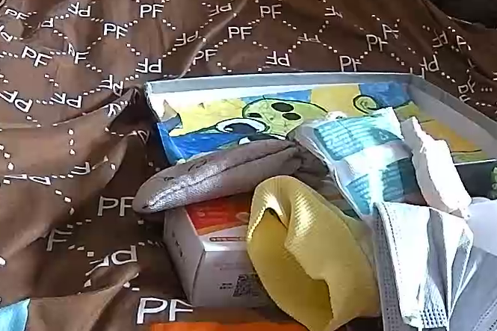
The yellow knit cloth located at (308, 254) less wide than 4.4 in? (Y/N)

Y

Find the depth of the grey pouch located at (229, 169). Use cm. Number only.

34.4

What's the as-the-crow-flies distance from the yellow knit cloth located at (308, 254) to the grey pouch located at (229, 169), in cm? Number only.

7.8

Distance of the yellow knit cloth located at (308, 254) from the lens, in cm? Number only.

30.2

